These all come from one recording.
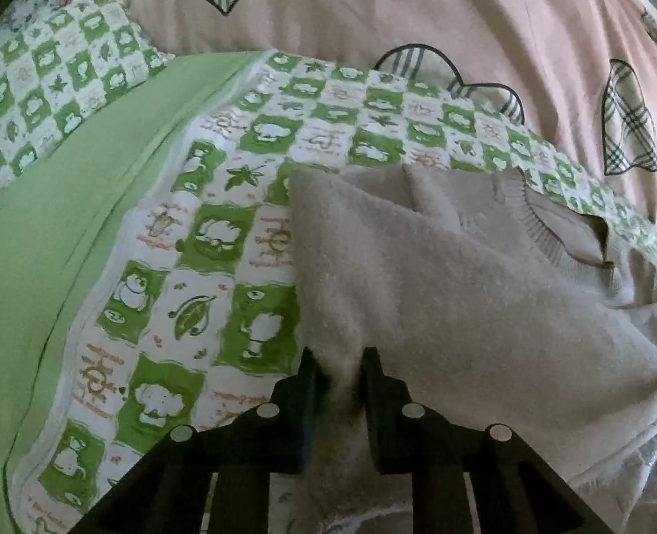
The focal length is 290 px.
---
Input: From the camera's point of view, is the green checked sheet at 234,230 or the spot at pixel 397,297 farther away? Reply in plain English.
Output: The green checked sheet at 234,230, it's more distant.
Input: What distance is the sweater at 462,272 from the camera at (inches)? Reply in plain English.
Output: 5.4 in or so.
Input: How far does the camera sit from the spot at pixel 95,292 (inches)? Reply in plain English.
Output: It's roughly 4.8 in from the lens.
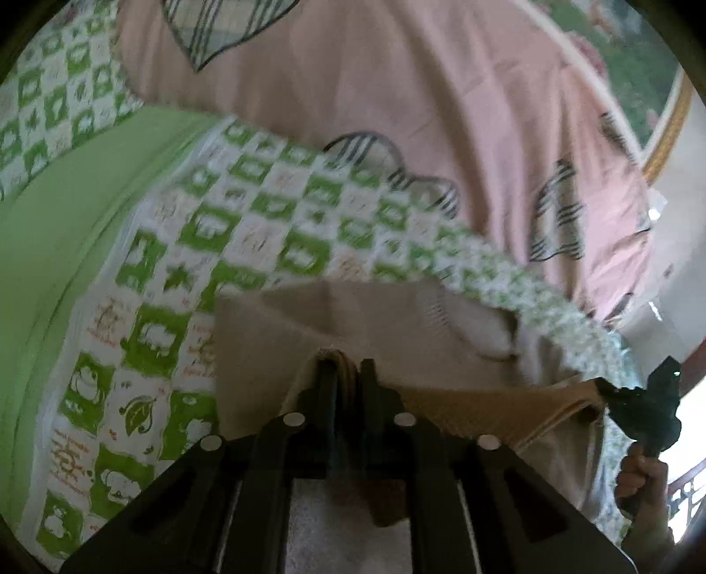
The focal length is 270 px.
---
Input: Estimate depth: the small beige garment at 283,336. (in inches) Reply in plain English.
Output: 6.2 in from the camera.
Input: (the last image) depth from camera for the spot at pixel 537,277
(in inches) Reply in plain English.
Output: Approximately 16.8 in.
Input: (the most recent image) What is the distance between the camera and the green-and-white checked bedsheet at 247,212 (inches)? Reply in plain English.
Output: 8.3 in.
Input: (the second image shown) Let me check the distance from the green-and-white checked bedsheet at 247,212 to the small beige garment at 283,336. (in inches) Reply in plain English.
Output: Somewhere around 4.7 in.
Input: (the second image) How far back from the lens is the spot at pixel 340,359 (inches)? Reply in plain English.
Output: That's 4.6 in.
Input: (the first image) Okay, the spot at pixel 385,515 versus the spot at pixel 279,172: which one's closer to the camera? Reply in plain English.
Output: The spot at pixel 385,515 sits closer.
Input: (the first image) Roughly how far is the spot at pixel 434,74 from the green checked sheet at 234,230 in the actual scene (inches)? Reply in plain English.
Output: Best guess: 11.5 in.
